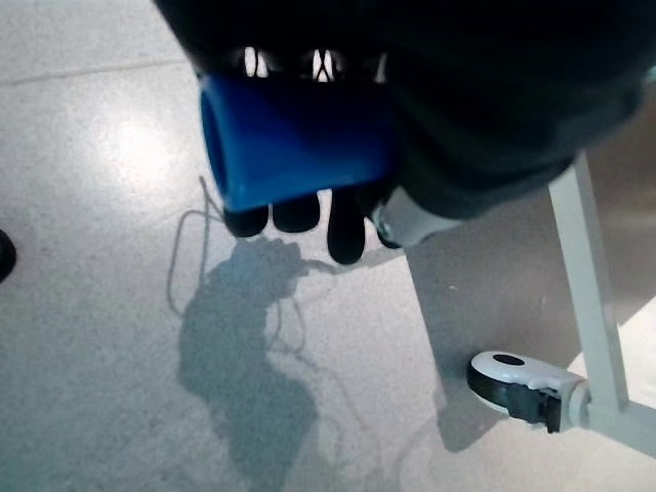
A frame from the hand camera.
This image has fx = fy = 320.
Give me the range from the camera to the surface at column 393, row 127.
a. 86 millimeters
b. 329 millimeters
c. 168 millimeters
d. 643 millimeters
a
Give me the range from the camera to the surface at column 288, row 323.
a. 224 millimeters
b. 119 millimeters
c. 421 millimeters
c
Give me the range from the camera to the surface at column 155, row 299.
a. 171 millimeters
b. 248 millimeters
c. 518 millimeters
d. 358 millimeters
d
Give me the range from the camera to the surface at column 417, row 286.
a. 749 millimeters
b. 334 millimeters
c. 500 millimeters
c
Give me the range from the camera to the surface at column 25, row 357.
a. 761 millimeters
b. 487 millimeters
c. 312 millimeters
c
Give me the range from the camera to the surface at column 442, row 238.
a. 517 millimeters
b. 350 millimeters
a
